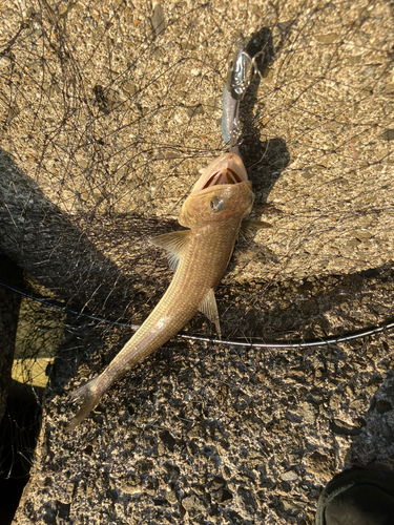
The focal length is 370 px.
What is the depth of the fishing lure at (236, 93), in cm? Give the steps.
Opposite edges: (254, 58), (225, 146)
True size: about 9.5 cm
Apparent size = sqrt((254 - 225)^2 + (146 - 58)^2) = 93 px
Depth = focal length * true size / apparent size = 370 * 9.5 / 93 = 37.8 cm
